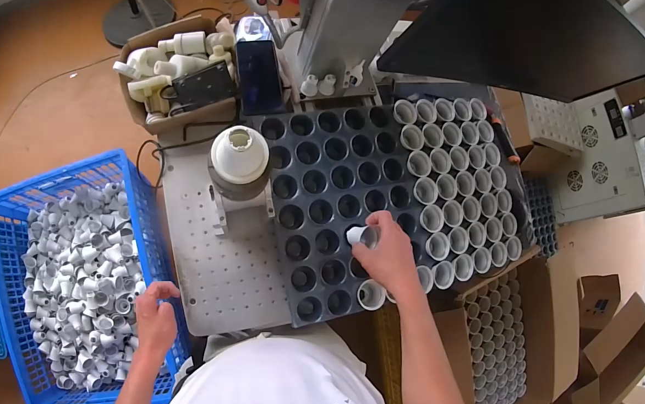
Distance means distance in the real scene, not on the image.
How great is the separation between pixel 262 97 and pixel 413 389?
73.5 cm

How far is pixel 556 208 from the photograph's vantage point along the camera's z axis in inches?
68.77

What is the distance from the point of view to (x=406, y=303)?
447 mm

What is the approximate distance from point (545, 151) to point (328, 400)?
184.4cm

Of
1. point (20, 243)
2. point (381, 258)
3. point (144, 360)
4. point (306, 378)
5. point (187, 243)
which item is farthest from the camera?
point (20, 243)

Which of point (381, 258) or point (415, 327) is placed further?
point (381, 258)

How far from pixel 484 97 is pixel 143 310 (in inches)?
36.89

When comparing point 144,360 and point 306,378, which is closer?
point 306,378

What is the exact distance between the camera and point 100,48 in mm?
1391

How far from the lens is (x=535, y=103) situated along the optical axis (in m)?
1.44

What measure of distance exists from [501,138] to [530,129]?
87.9 cm

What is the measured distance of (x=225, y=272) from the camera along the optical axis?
1.925 feet

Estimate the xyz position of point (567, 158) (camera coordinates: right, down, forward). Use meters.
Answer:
(1.478, -0.266, 1.603)

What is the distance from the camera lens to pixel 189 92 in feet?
1.73

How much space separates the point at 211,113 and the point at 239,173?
278 mm

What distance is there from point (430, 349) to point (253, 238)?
363mm

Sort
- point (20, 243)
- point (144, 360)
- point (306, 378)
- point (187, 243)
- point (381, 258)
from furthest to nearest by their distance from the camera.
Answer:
point (20, 243) → point (187, 243) → point (381, 258) → point (144, 360) → point (306, 378)

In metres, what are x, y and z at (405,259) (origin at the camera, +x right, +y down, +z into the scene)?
(0.125, 0.082, 0.486)

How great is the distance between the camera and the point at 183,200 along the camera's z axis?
58.7 cm

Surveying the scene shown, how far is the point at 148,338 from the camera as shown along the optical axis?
388mm

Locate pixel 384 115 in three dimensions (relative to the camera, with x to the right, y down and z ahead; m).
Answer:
(0.128, -0.172, 0.663)

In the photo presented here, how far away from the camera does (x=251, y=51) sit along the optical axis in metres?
0.78

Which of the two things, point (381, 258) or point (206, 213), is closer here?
point (381, 258)
